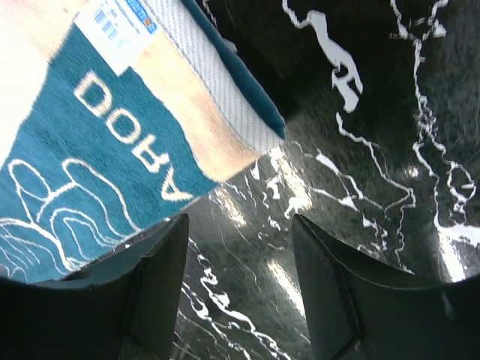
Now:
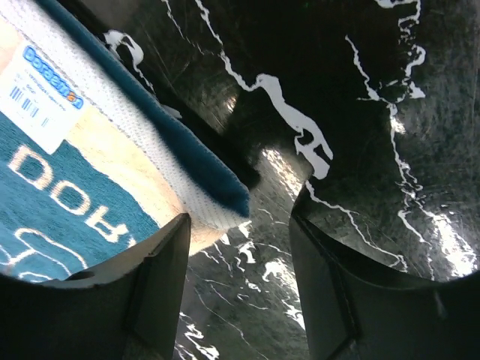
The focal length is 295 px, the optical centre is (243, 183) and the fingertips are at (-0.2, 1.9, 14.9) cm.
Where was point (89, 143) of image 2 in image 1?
[152, 70]
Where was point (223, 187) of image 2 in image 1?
[265, 115]
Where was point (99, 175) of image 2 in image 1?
[156, 102]
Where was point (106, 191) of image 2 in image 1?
[158, 119]
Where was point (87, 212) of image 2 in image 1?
[136, 141]
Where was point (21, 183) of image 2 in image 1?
[79, 111]
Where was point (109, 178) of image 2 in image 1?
[164, 105]
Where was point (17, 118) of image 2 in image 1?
[96, 39]
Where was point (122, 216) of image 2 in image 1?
[167, 145]
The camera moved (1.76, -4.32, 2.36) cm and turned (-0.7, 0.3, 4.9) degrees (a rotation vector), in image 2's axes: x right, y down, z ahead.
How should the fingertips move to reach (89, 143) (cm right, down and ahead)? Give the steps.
In image 1: (152, 70)
Lens distortion: small
Without the rotation = (152, 70) rotated by (0.7, -0.3, -4.9) degrees = (140, 74)
Parallax in y = 74 - 143 = -69 px
Pixels from centre = 74 - 183 = -109 px
Depth = (focal length * move down - pixels from centre * move ahead) / parallax = (295 * (-4.32) - (-109) * 2.36) / (-69) = (-1274.4 - (-257.24)) / (-69) = -1017.16 / (-69) = 14.7 cm
Right of the camera = (x - centre x) * depth / focal length = (89 - 243) * 14.7 / 295 = -7.7 cm
Down from the camera = (y - centre y) * depth / focal length = (143 - 183) * 14.7 / 295 = -2.0 cm
From the fingertips = (right, down, depth) - fingertips = (-7.7, -2.0, 14.7) - (-0.2, 1.9, 14.9) = (-7.5, -3.9, -0.2) cm
Between the fingers? no
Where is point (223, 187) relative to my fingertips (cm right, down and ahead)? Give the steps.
In image 1: (265, 115)
Lens distortion: small
Without the rotation = (265, 115) rotated by (0.7, -0.3, -4.9) degrees = (257, 110)
Parallax in y = 110 - 187 = -77 px
Pixels from centre = 110 - 183 = -73 px
Depth = (focal length * move down - pixels from centre * move ahead) / parallax = (295 * (-4.32) - (-73) * 2.36) / (-77) = (-1274.4 - (-172.28)) / (-77) = -1102.12 / (-77) = 14.3 cm
Right of the camera = (x - centre x) * depth / focal length = (223 - 243) * 14.3 / 295 = -1.0 cm
Down from the camera = (y - centre y) * depth / focal length = (187 - 183) * 14.3 / 295 = 0.2 cm
From the fingertips = (right, down, depth) - fingertips = (-1.0, 0.2, 14.3) - (-0.2, 1.9, 14.9) = (-0.8, -1.7, -0.6) cm
Between the fingers? maybe
